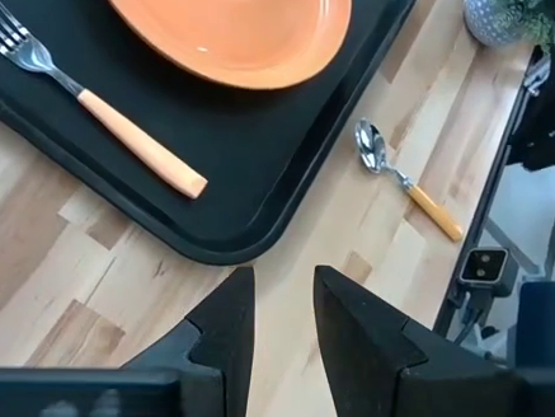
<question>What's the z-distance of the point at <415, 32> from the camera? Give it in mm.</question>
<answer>503mm</answer>
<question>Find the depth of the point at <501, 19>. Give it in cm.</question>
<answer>50.2cm</answer>
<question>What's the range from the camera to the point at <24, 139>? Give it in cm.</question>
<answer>27.1cm</answer>
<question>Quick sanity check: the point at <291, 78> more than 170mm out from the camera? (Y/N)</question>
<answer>Y</answer>
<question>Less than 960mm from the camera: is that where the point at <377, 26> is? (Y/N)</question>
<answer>Y</answer>
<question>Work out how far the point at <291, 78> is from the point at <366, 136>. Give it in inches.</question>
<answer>4.1in</answer>
